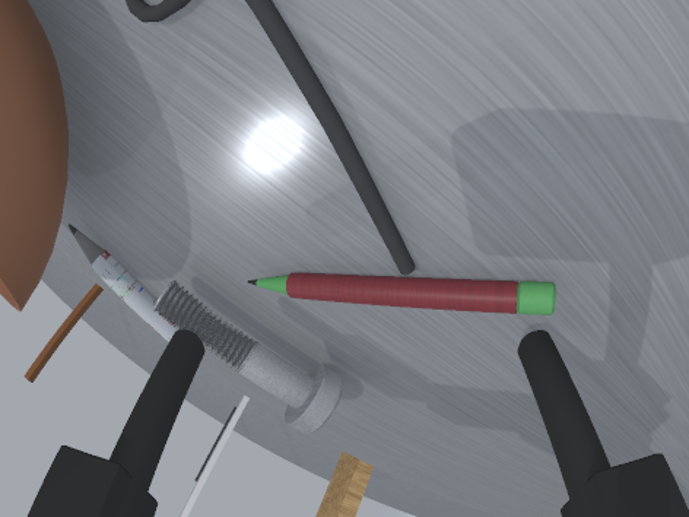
Could you estimate how far the spot at pixel (488, 411) is from the camera? Use a full sentence.
The photo places the spot at pixel (488, 411) at a depth of 17.1cm.
I need to know which of the marker at pixel (124, 285) and the bolt at pixel (257, 361) is farther from the camera. Use a full sentence.
Of the marker at pixel (124, 285) and the bolt at pixel (257, 361), the one farther from the camera is the marker.
What's the camera depth reading for the pen at pixel (419, 292)? Use a full sentence.
The depth of the pen at pixel (419, 292) is 11.5cm.
Tell me the distance between the camera and the bowl at pixel (9, 127). Use a full sentence.
Along the camera's viewing axis, the bowl at pixel (9, 127) is 7.7cm out.
What depth would a depth sensor at the camera report for the spot at pixel (75, 232)? Use a full sentence.
The z-distance from the camera to the spot at pixel (75, 232) is 20.1cm.
I'm trying to tell which is farther from the camera, the spot at pixel (135, 238) or the spot at pixel (69, 78). Use a full sentence.
Of the spot at pixel (135, 238) and the spot at pixel (69, 78), the one farther from the camera is the spot at pixel (135, 238).
